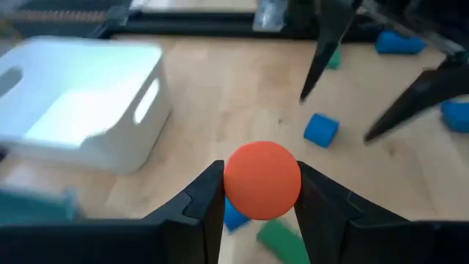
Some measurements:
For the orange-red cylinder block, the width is 1.1 in.
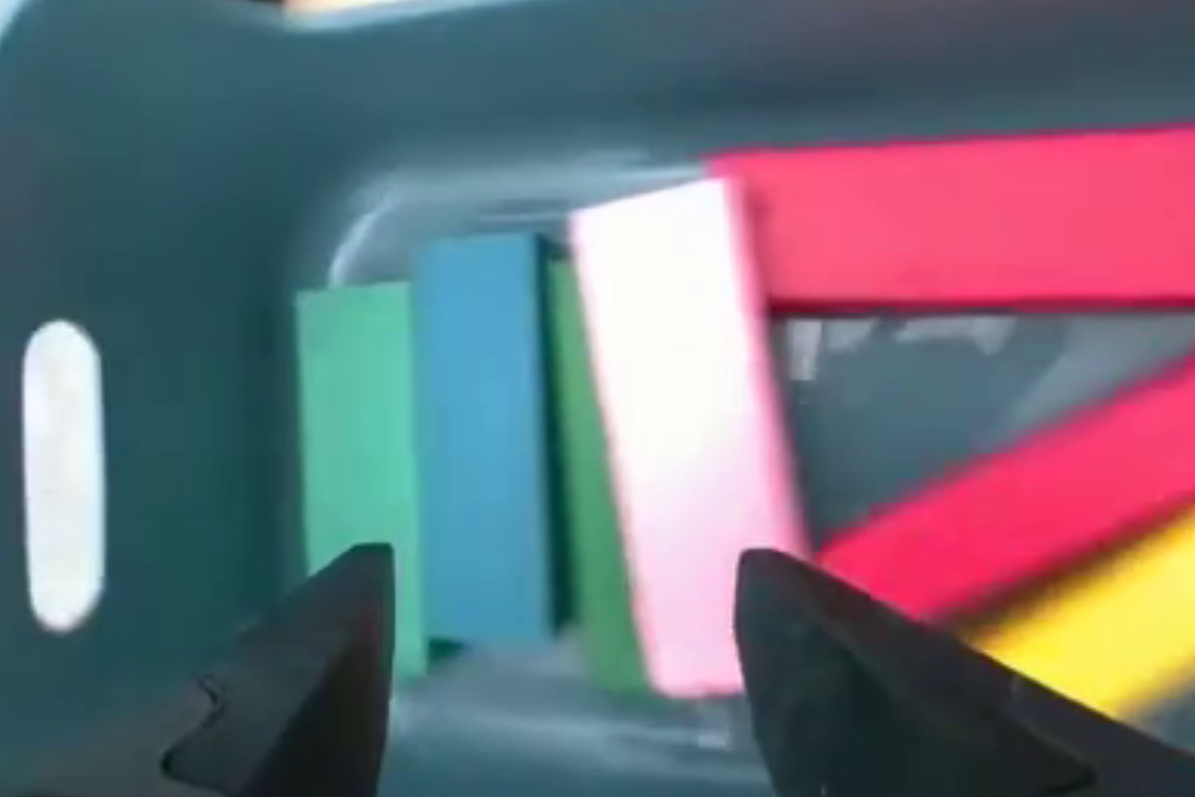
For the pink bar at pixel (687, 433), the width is 1.0 in.
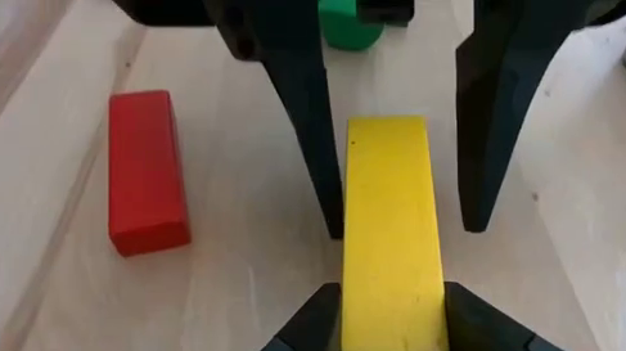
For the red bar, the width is 1.0 in.
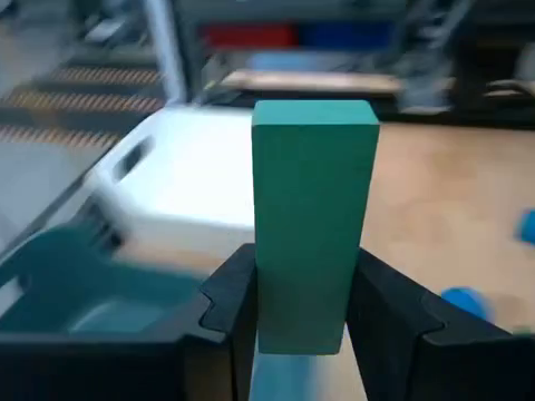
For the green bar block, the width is 0.9 in.
